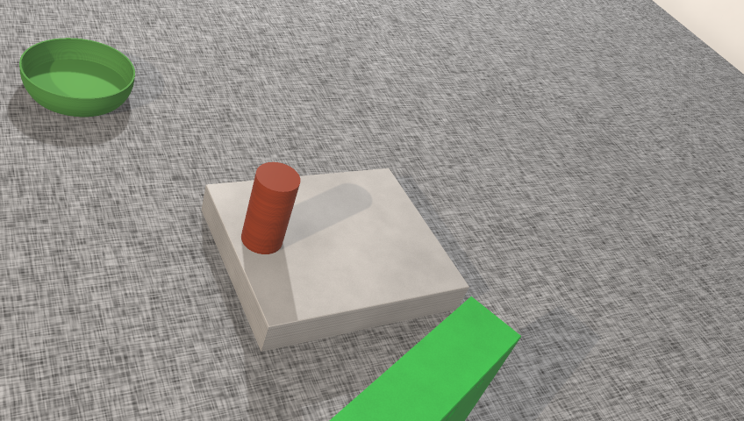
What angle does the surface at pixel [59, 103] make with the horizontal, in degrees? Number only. 82
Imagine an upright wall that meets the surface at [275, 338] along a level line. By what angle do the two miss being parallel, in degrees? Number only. 0
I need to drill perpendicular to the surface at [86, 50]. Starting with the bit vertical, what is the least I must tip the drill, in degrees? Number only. 80
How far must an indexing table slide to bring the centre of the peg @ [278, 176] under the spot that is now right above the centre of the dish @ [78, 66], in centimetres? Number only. 24.9
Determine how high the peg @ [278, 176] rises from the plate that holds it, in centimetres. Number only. 6.2
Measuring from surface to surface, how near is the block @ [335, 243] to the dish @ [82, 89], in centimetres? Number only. 13.3
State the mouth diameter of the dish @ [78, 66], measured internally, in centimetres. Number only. 9.2
